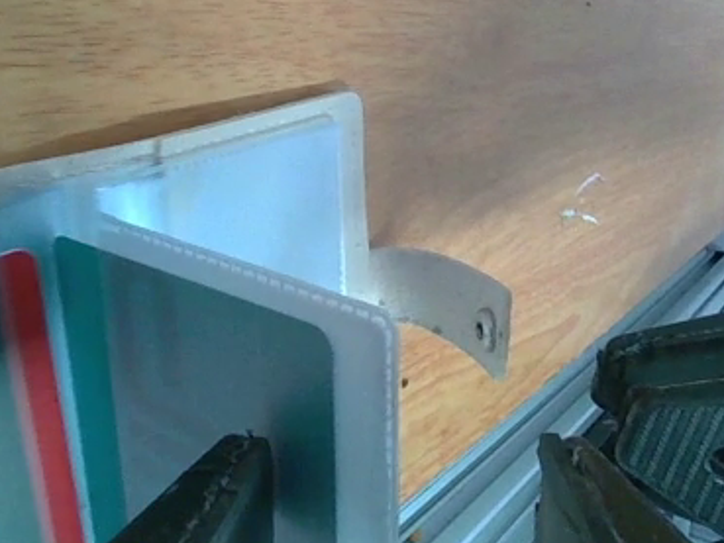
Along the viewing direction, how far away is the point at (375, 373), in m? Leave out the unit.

0.08

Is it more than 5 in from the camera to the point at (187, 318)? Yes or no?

no

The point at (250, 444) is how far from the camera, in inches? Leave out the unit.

4

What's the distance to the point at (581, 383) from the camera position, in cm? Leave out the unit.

38

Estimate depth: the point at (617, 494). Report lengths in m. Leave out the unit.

0.08

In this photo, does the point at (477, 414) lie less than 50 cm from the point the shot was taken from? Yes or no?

yes

